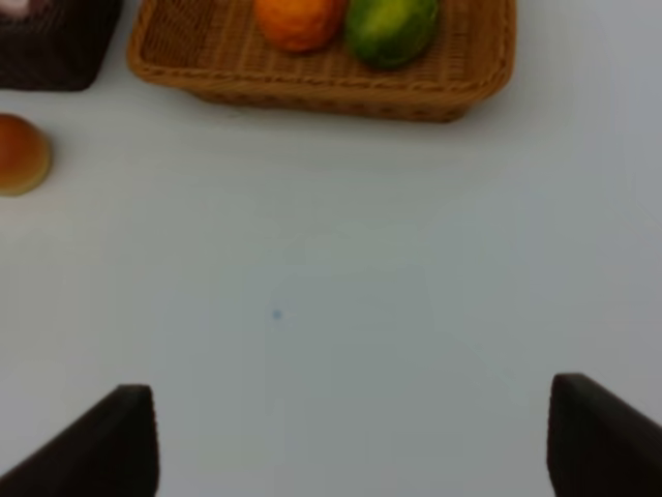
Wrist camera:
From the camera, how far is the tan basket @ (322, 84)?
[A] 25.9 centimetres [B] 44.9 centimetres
[B] 44.9 centimetres

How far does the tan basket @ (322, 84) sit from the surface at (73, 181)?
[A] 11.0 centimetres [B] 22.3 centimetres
[B] 22.3 centimetres

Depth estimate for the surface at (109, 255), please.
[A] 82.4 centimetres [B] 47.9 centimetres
[B] 47.9 centimetres

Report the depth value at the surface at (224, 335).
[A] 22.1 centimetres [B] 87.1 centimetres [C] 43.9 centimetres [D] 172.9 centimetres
[C] 43.9 centimetres

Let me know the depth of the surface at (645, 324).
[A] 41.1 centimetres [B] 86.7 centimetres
[A] 41.1 centimetres

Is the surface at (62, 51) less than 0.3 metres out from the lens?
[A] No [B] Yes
[A] No

